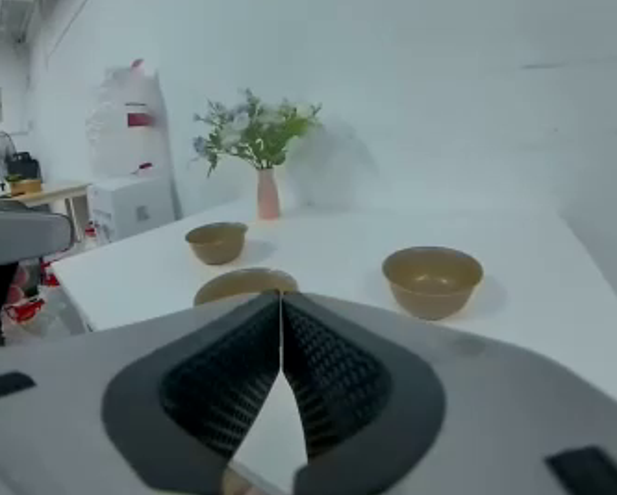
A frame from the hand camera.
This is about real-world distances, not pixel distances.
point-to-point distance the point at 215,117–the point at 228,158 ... 0.32 m
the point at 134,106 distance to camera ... 0.93 m
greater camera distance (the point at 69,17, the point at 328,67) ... the point at 69,17
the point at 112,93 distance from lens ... 0.86 m
